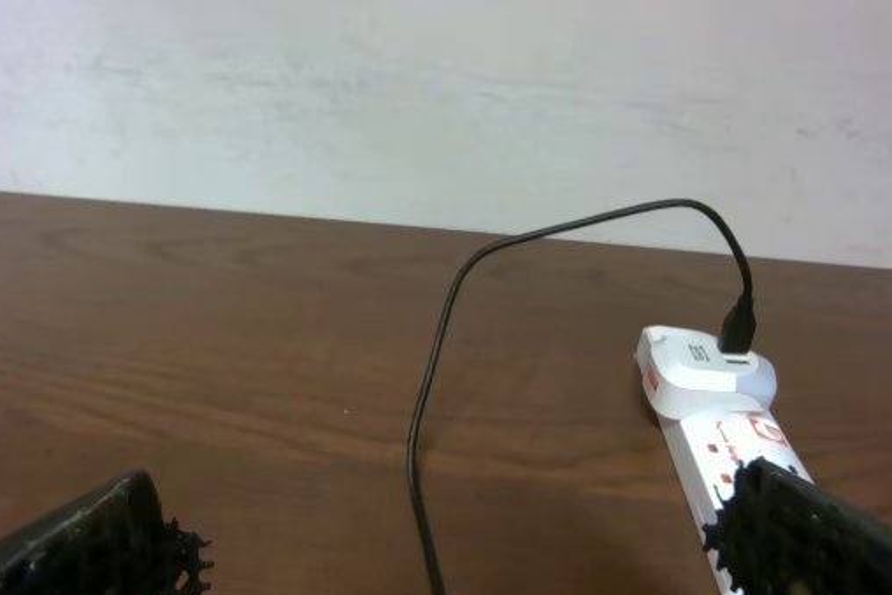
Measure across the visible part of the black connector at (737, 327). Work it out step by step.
Actual size: about 3.6 cm
Opposite edges: (732, 353), (745, 295)
Size in the image = sqrt((745 - 732)^2 + (353 - 295)^2) = 59 px
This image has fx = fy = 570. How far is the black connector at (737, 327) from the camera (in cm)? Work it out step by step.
Distance = focal length * actual size / size in the image = 570 * 3.6 / 59 = 34.8 cm
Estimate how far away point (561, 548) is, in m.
0.28
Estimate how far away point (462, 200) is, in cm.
60.6
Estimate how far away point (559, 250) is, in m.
0.58
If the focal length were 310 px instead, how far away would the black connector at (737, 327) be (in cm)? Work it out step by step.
Distance = focal length * actual size / size in the image = 310 * 3.6 / 59 = 18.9 cm
